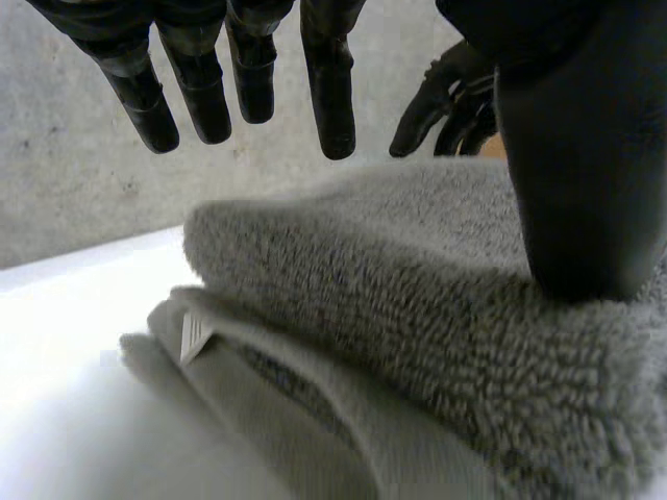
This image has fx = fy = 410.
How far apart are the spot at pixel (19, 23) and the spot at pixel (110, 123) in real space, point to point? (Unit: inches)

I'd say 5.8 inches.

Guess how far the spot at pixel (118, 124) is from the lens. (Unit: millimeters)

Roughly 602 millimeters.

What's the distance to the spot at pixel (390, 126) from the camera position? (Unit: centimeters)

108.7 centimeters or so.

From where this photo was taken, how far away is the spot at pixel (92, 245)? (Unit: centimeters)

Roughly 58.8 centimeters from the viewpoint.

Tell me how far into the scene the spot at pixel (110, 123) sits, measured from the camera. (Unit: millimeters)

It's 594 millimeters away.

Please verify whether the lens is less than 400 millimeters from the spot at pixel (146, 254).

nope

